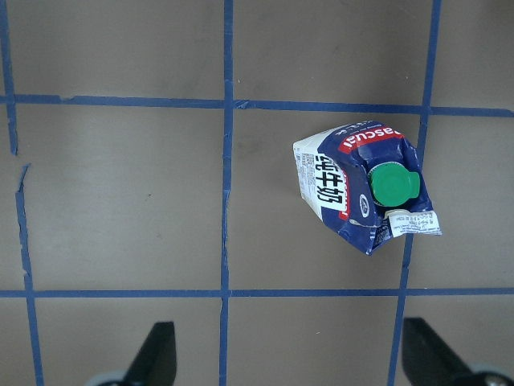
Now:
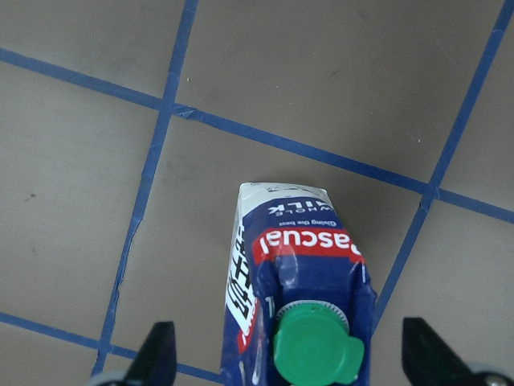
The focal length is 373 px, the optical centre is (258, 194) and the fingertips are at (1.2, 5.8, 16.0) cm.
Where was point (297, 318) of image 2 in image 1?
[380, 171]
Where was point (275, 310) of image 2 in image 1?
[366, 173]
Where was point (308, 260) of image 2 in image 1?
[375, 144]
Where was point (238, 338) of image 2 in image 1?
[339, 216]
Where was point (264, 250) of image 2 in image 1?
[349, 146]
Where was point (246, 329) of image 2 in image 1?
[343, 208]
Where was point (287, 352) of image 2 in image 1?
[380, 189]
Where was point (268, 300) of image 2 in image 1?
[362, 166]
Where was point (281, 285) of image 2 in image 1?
[365, 160]
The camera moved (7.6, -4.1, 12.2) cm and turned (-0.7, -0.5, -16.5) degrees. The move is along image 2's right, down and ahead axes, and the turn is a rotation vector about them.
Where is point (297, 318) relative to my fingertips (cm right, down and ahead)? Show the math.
Match in image 1: (380, 171)
Lens distortion: small
With the camera's turn undone = (380, 171) rotated by (0.7, 0.5, 16.5) degrees = (386, 203)
Disparity in y = 203 − 318 = -115 px
Pixels from centre = 203 − 194 = 9 px
Depth = (focal length × move down − pixels from centre × move ahead) / disparity = (373 × (-4.1) − 9 × 12.2) / (-115) = (-1529.3 − 109.8) / (-115) = -1639.1 / (-115) = 14.3 cm
Right of the camera = (x − centre x) × depth / focal length = (297 − 258) × 14.3 / 373 = 1.5 cm
Down from the camera = (y − centre y) × depth / focal length = (318 − 194) × 14.3 / 373 = 4.8 cm
Offset = (right, down, depth) − fingertips = (1.5, 4.8, 14.3) − (1.2, 5.8, 16.0) = (0.3, -1.0, -1.7) cm
Between the fingers? maybe
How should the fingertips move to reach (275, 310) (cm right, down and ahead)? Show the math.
Match in image 1: (366, 173)
Lens distortion: small
With the camera's turn undone = (366, 173) rotated by (0.7, 0.5, 16.5) degrees = (372, 201)
Disparity in y = 201 − 310 = -109 px
Pixels from centre = 201 − 194 = 7 px
Depth = (focal length × move down − pixels from centre × move ahead) / disparity = (373 × (-4.1) − 7 × 12.2) / (-109) = (-1529.3 − 85.4) / (-109) = -1614.7 / (-109) = 14.8 cm
Right of the camera = (x − centre x) × depth / focal length = (275 − 258) × 14.8 / 373 = 0.7 cm
Down from the camera = (y − centre y) × depth / focal length = (310 − 194) × 14.8 / 373 = 4.6 cm
Offset = (right, down, depth) − fingertips = (0.7, 4.6, 14.8) − (1.2, 5.8, 16.0) = (-0.5, -1.2, -1.2) cm
Between the fingers? maybe
